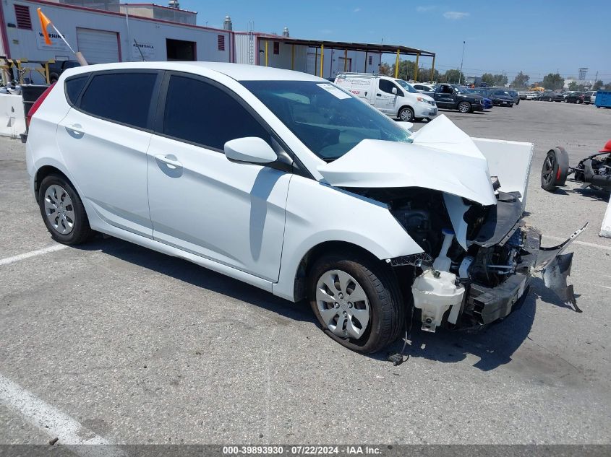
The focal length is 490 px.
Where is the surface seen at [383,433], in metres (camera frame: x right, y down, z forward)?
(0.42, 1.10, 2.65)

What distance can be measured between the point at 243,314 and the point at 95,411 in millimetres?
1331

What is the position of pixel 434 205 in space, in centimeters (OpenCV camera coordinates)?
(89, -16, 340)

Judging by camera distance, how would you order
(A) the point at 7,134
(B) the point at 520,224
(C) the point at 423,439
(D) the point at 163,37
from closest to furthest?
(C) the point at 423,439, (B) the point at 520,224, (A) the point at 7,134, (D) the point at 163,37

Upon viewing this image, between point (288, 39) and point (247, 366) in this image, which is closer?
point (247, 366)

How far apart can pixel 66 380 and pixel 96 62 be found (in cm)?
2829

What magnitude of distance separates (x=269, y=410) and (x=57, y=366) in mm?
1396

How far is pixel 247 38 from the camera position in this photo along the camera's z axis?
36.2 metres

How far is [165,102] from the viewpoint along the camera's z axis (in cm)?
402

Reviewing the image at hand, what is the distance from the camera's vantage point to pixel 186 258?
13.0 feet

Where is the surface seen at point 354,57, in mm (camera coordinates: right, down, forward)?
(5178, -18046, 51938)

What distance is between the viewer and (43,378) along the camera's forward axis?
9.77 feet

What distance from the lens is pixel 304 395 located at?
2.93 meters

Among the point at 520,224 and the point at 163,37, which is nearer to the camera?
the point at 520,224

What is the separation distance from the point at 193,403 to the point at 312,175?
5.25 feet

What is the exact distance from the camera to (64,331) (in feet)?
11.5

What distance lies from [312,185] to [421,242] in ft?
2.70

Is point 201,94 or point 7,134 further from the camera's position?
point 7,134

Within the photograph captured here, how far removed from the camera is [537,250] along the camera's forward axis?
3811 mm

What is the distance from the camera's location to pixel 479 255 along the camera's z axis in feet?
10.8

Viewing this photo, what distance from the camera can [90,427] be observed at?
8.58ft

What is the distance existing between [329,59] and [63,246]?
4506 cm

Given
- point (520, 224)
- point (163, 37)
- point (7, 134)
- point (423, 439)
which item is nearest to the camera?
point (423, 439)
